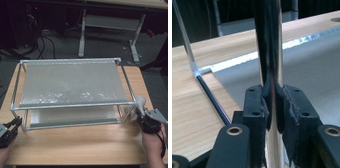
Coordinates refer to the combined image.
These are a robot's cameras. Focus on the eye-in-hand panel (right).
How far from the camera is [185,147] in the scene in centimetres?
20.5

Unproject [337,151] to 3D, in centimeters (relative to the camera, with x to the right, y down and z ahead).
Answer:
(2.6, 2.2, 6.0)

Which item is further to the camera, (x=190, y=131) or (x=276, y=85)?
(x=190, y=131)

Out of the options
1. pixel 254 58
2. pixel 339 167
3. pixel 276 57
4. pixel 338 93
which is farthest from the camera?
pixel 254 58

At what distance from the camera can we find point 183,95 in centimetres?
29.4

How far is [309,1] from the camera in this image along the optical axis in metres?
2.17

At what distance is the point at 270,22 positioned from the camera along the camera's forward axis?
78 millimetres

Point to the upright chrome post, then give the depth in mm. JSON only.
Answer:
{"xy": [269, 38], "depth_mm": 81}

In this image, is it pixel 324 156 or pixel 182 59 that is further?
pixel 182 59

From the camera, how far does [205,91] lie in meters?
0.29

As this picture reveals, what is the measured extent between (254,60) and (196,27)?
1.55 m

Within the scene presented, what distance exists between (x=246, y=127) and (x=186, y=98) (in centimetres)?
23.8

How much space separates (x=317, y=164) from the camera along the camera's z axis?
0.236 ft

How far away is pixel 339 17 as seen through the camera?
587 mm

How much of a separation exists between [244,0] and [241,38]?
1.52 m

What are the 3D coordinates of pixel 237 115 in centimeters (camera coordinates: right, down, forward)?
(-0.9, 1.5, 8.9)

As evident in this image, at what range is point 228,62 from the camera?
0.38m

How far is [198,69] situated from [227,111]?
0.465ft
